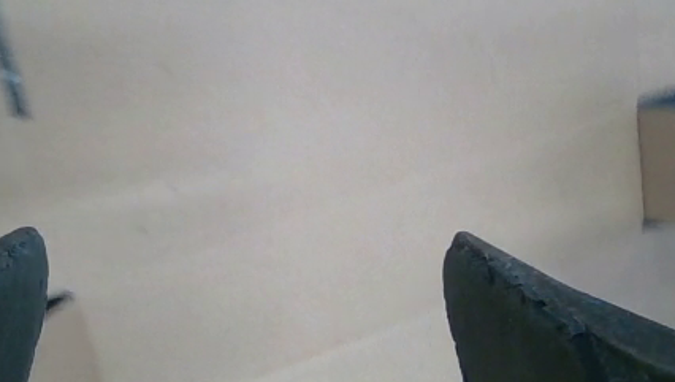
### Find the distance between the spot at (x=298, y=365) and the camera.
About 10.7 inches

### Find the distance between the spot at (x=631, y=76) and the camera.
About 12.5 inches

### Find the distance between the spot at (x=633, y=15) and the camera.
About 12.2 inches

